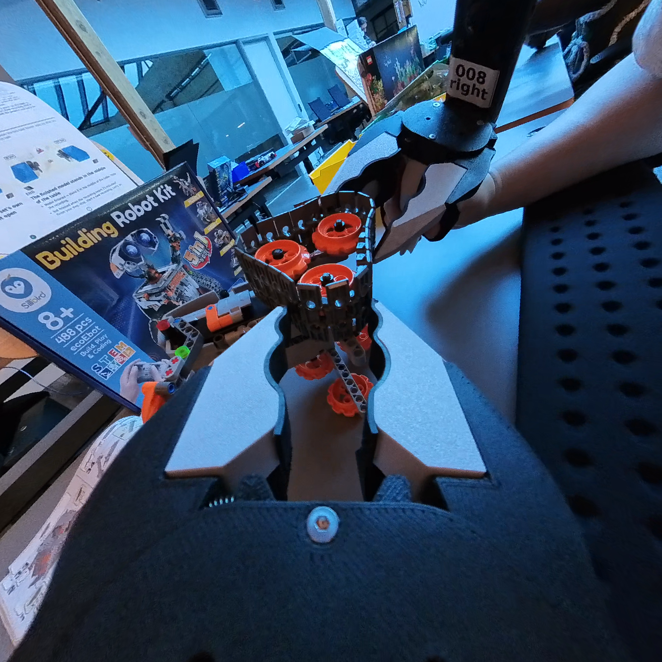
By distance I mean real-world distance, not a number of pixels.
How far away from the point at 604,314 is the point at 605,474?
104 mm

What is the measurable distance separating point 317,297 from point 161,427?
0.269ft

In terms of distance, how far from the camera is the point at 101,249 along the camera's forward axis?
34.8cm

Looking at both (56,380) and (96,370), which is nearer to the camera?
(96,370)

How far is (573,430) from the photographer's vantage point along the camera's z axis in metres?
0.141

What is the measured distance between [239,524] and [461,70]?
298 millimetres

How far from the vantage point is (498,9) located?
164 millimetres

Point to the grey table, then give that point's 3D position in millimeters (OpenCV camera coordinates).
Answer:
[444, 286], at (121, -47, 297)

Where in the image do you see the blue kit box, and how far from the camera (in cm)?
(107, 286), 35.3 cm

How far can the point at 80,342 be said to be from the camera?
13.03 inches

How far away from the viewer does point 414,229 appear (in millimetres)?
192

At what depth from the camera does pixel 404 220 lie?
0.190 meters

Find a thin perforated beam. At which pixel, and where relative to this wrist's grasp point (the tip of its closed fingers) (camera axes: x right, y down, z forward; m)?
[345, 376], offset (0.013, 0.051, 0.070)

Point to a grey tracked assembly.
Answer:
(315, 265)

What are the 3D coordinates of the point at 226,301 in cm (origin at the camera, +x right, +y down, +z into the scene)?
(-6.8, -1.9, 18.1)

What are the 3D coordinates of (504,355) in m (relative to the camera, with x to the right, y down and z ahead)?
(0.131, 0.019, 0.209)

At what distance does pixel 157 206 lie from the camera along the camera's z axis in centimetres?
40.2

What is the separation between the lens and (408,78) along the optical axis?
3.474 feet

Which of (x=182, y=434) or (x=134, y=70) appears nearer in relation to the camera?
(x=182, y=434)

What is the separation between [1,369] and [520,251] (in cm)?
180.3

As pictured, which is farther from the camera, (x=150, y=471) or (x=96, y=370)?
(x=96, y=370)
